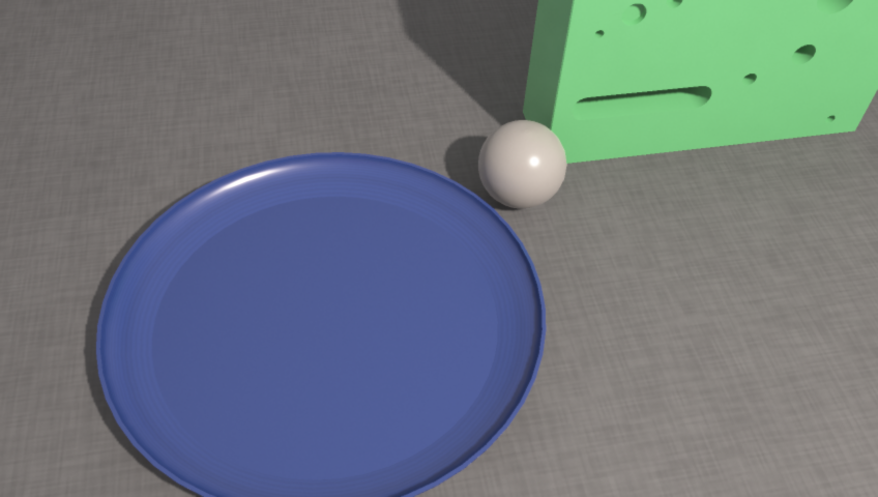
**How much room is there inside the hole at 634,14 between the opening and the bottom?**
0.3 cm.

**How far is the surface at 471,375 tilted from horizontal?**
0°.

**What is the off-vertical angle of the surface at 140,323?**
70°.

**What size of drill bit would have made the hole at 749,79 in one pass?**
0.7 cm.

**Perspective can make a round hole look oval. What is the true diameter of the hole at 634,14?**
1.1 cm.

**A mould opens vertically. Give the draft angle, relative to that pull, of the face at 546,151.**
54°.

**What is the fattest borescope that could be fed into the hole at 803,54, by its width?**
1.1 cm.

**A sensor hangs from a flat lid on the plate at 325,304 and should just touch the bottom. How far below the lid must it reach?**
1.1 cm.

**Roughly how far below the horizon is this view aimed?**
50°.

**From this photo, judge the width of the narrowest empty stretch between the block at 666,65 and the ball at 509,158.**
0.5 cm.

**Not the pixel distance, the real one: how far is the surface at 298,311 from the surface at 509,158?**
11.1 cm.

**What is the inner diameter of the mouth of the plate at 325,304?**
17.2 cm.

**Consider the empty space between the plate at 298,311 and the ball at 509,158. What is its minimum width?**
0.6 cm.

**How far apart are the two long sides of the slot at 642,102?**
1.3 cm.

